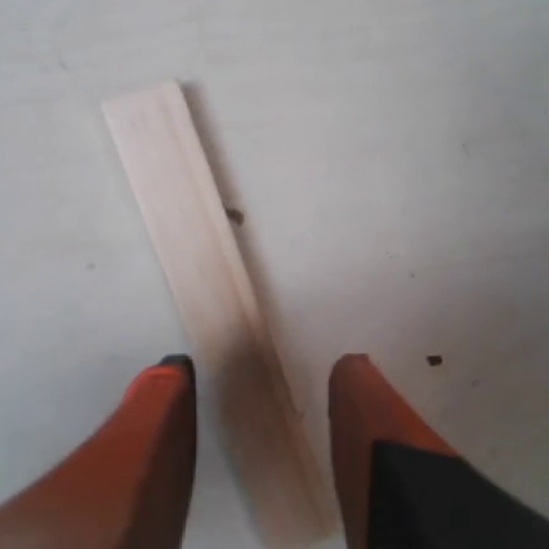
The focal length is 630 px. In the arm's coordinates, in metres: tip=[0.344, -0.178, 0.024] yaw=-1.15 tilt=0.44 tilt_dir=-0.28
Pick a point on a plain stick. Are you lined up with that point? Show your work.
Plain stick: at (217, 312)
Spot straight below the gripper: (231, 364)
Error right in the picture ≈ -0.004 m
Error up in the picture ≈ 0.011 m
Picture right, in the arm's axes = (cos(yaw), sin(yaw)) = (cos(-1.15), sin(-1.15)) = (0.408, -0.913)
Picture up, in the arm's axes = (-sin(yaw), cos(yaw)) = (0.913, 0.408)
Move = error right × picture right + error up × picture up = -0.004 × (0.408, -0.913) + 0.011 × (0.913, 0.408) = (0.008, 0.008) m
Target = tip + move = (0.344, -0.178) + (0.008, 0.008) = (0.352, -0.170) m
Distance to move = √(0.008² + 0.008²) = 0.011 m
Lined up (within 0.02 m)? 0.011 < 0.02, so yes
